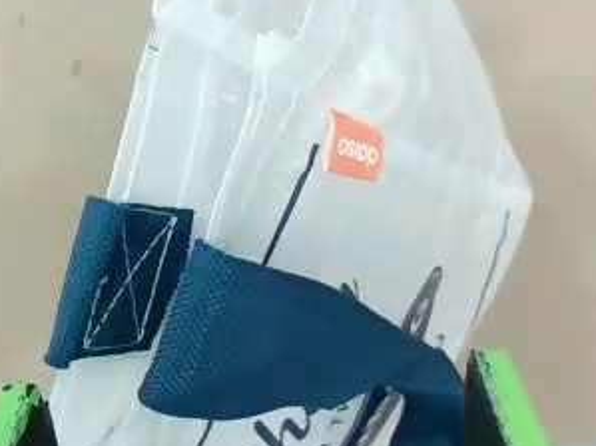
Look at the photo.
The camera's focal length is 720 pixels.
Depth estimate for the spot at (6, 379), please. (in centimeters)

46.7cm

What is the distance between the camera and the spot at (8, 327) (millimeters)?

466mm

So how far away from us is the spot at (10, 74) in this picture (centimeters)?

46.8cm

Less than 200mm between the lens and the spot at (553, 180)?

no

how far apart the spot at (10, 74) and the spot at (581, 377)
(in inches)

16.4in

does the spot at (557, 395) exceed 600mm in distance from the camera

no

